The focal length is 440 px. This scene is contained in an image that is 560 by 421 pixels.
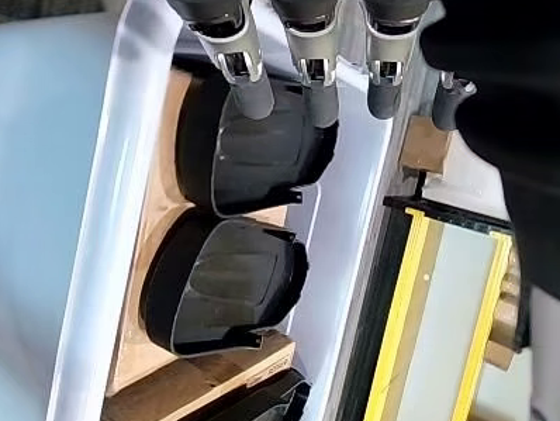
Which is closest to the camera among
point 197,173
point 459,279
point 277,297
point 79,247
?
point 79,247

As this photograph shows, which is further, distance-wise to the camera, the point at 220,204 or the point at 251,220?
the point at 251,220

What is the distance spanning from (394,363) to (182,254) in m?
1.204

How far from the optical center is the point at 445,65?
0.064m

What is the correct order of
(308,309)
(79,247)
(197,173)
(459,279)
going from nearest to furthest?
(79,247) → (197,173) → (308,309) → (459,279)

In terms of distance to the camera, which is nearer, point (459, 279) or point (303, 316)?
point (303, 316)

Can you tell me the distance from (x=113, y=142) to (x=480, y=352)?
133.7cm

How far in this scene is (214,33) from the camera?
0.132m

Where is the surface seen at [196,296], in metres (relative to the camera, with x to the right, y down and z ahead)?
(-0.068, 0.072, 0.384)

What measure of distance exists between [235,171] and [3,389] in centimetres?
20.2

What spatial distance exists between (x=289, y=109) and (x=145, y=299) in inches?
7.42

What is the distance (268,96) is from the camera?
180 mm

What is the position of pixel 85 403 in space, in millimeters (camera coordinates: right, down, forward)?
(-88, 89, 219)

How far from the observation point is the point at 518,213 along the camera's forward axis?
0.193 ft

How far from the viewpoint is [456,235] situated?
4.383ft

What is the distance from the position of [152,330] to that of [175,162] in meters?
0.118

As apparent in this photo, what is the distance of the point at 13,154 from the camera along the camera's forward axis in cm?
30.6

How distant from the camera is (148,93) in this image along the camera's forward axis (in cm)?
19.4

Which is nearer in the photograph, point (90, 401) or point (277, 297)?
point (90, 401)

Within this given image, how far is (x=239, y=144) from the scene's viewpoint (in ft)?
1.152

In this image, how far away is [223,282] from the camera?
40.9 centimetres

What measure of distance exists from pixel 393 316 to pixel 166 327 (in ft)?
3.692

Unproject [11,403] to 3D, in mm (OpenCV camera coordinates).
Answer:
(-158, 115, 292)
